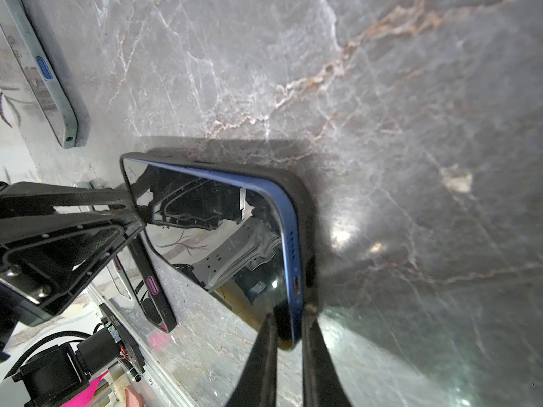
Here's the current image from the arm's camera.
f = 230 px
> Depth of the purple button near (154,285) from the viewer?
23.8 centimeters
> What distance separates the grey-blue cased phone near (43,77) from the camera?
23.2 centimeters
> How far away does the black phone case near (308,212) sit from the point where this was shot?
8.6 centimeters
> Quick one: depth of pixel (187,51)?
10.2 centimeters
